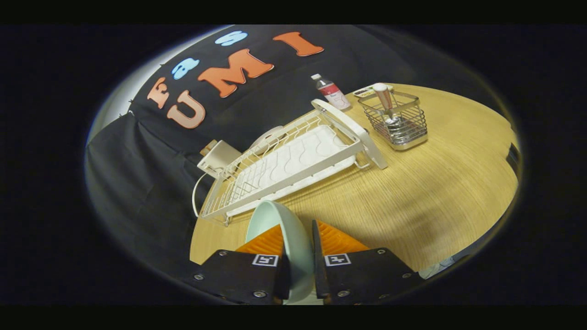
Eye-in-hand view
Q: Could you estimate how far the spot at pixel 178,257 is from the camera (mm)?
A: Close to 764 mm.
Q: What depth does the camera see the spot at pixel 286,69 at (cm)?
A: Around 53.0 cm.
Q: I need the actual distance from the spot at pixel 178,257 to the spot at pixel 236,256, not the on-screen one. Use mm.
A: Roughly 1088 mm.
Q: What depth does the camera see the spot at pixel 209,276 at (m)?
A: Maybe 0.063 m.
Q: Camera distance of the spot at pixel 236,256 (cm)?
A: I'd estimate 8.3 cm.
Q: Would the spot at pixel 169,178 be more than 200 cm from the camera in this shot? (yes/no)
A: no
